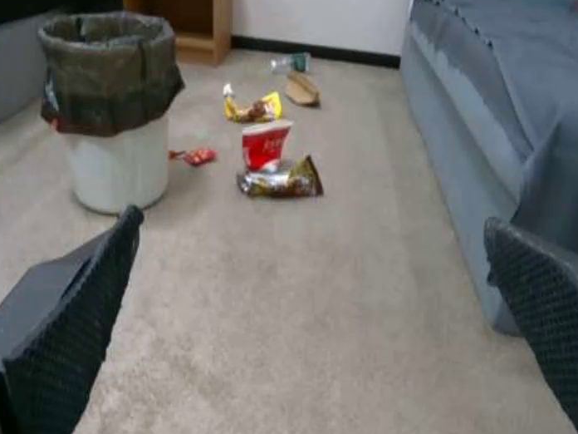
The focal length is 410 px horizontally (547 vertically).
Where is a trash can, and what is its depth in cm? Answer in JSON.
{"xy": [115, 81], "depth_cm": 72.3}
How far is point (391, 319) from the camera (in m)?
0.666
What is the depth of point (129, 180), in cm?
82.2
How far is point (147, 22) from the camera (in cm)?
89.2
